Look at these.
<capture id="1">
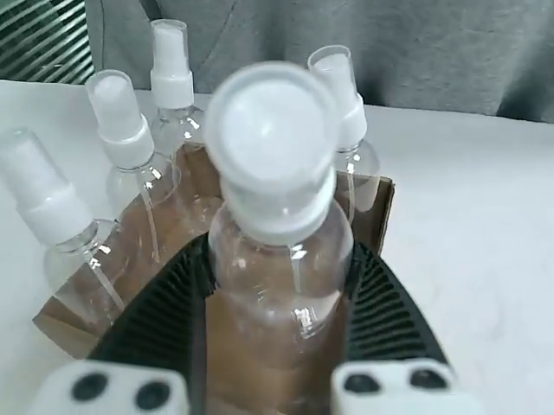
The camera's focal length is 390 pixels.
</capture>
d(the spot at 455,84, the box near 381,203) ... 15.8 cm
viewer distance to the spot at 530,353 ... 22.6 cm
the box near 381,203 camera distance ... 24.4 cm
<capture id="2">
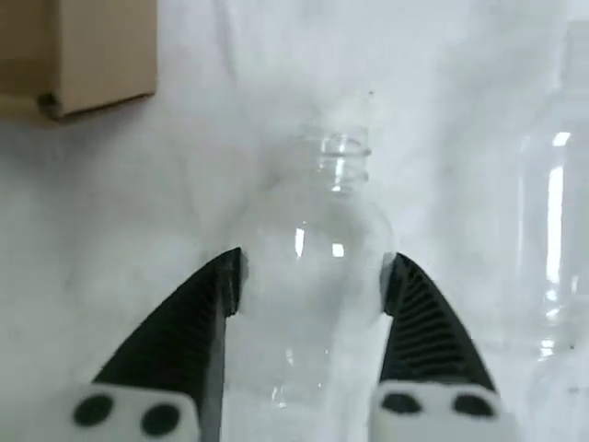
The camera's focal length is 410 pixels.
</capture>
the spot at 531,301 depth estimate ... 15.0 cm
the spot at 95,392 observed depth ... 7.5 cm
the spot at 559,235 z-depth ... 14.2 cm
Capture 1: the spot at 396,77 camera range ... 34.1 cm
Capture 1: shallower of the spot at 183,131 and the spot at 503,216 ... The spot at 183,131
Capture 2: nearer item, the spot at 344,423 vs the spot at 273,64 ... The spot at 273,64
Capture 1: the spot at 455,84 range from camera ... 33.1 cm
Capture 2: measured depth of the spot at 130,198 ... 14.5 cm
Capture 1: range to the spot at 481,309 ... 24.8 cm
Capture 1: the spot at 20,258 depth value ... 29.8 cm
